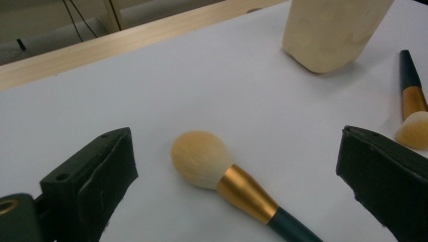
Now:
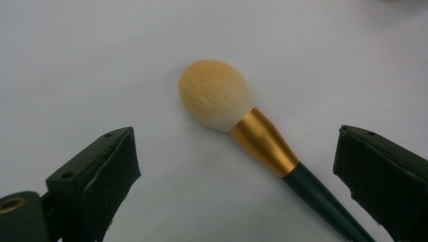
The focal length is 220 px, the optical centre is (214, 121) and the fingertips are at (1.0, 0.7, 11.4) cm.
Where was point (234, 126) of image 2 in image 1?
[219, 181]
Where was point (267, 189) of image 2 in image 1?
[255, 238]
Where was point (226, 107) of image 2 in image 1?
[210, 165]
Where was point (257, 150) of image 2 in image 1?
[241, 200]
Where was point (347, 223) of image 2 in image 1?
out of view
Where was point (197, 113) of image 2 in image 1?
[187, 174]
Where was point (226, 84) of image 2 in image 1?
[209, 146]
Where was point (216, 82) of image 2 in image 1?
[200, 145]
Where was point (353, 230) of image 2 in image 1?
out of view
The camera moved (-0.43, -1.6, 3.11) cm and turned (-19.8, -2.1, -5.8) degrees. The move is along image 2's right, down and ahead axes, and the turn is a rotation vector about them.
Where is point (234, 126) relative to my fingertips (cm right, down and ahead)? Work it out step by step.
Match in image 1: (219, 181)
Lens distortion: small
Corrected for the turn = (219, 181) rotated by (19.8, 2.1, 5.8) degrees = (225, 104)
Parallax in y = 104 - 126 = -22 px
Pixels from centre = 104 - 121 = -17 px
Depth = (focal length · move down - pixels from centre · move ahead) / parallax = (220 · (-1.6) - (-17) · 3.11) / (-22) = (-352 - (-52.87)) / (-22) = -299.13 / (-22) = 13.6 cm
Right of the camera = (x - centre x) · depth / focal length = (234 - 214) · 13.6 / 220 = 1.2 cm
Down from the camera = (y - centre y) · depth / focal length = (126 - 121) · 13.6 / 220 = 0.3 cm
Offset = (right, down, depth) - fingertips = (1.2, 0.3, 13.6) - (1.0, 0.7, 11.4) = (0.2, -0.4, 2.2) cm
Between the fingers? no
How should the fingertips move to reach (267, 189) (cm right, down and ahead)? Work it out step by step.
Match in image 1: (255, 238)
Lens distortion: small
Corrected for the turn = (255, 238) rotated by (19.8, 2.1, 5.8) degrees = (251, 157)
Parallax in y = 157 - 189 = -32 px
Pixels from centre = 157 - 121 = 36 px
Depth = (focal length · move down - pixels from centre · move ahead) / parallax = (220 · (-1.6) - 36 · 3.11) / (-32) = (-352 - 111.96) / (-32) = -463.96 / (-32) = 14.5 cm
Right of the camera = (x - centre x) · depth / focal length = (267 - 214) · 14.5 / 220 = 3.5 cm
Down from the camera = (y - centre y) · depth / focal length = (189 - 121) · 14.5 / 220 = 4.5 cm
Offset = (right, down, depth) - fingertips = (3.5, 4.5, 14.5) - (1.0, 0.7, 11.4) = (2.5, 3.8, 3.1) cm
Between the fingers? no
